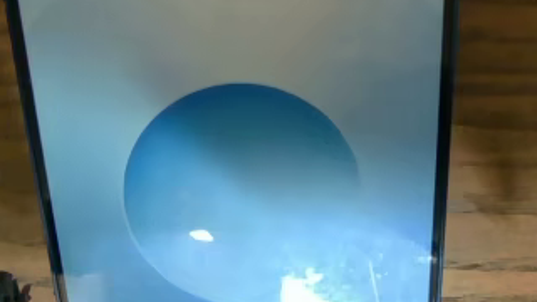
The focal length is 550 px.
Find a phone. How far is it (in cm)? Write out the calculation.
Location: (232, 39)
Edge pixels: (34, 162), (447, 162)
Size in pixels = 447 − 34 = 413 px
True size ≈ 7.4 cm
Distance = focal length × true size / size in pixels = 550 × 7.4 / 413 = 9.9 cm
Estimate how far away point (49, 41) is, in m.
0.090
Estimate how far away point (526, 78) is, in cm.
10.4
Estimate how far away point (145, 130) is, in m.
0.095
